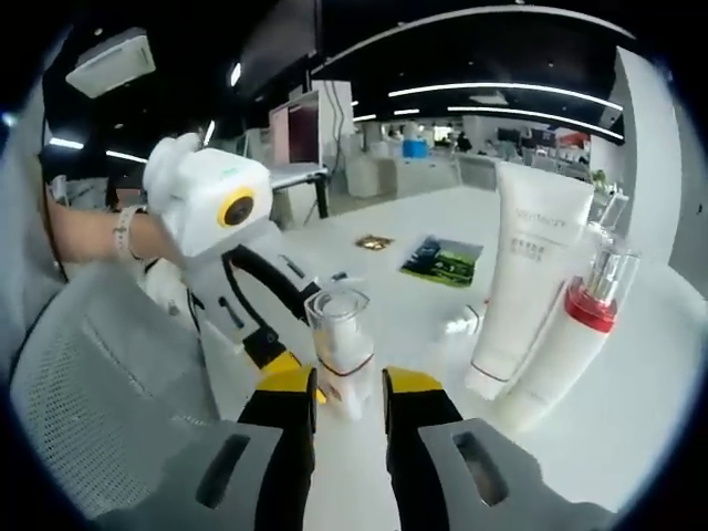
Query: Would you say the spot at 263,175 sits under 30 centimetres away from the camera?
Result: Yes
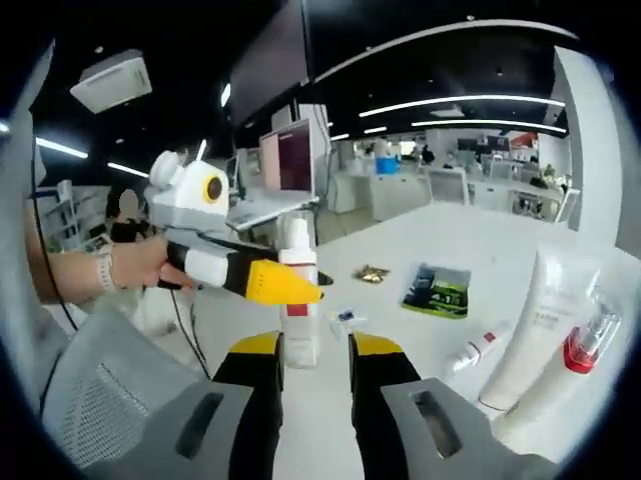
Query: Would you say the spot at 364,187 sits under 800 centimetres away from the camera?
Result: Yes
